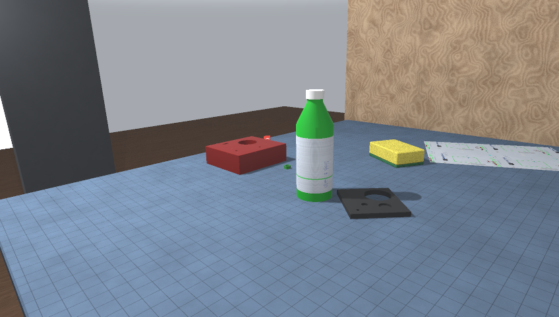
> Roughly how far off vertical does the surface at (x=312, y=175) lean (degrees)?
0 deg
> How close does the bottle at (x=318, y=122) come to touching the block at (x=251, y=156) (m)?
0.152m
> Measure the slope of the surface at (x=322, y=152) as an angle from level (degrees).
90 deg
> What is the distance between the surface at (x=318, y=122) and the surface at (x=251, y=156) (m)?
0.229m
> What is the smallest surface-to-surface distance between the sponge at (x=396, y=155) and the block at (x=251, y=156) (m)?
0.203m
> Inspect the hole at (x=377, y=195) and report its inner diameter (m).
0.045m
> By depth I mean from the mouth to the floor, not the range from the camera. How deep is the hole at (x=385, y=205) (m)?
0.003m
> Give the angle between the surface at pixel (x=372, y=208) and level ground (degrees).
0 deg
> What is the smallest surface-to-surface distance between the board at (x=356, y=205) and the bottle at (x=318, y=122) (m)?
0.009m
